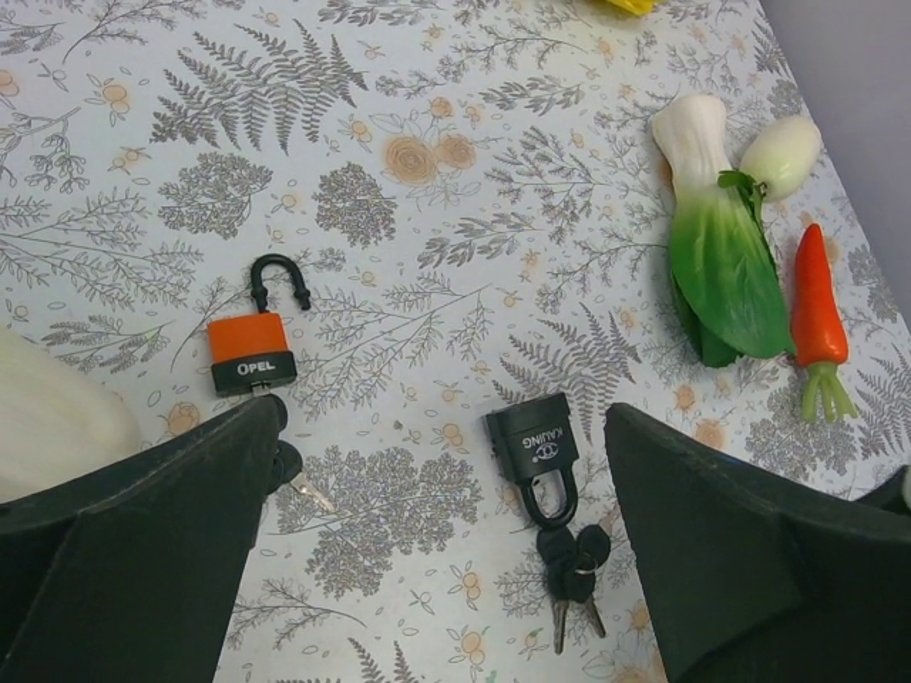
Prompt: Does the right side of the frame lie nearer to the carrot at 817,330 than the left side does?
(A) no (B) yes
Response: B

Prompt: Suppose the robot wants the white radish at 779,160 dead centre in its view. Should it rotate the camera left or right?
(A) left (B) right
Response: B

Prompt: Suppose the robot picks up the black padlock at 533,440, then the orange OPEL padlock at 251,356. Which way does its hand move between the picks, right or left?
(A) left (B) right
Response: A

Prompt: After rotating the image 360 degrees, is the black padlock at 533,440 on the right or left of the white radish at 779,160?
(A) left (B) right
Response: A

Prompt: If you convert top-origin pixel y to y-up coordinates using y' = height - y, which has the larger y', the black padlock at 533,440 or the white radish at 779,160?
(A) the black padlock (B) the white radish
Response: B

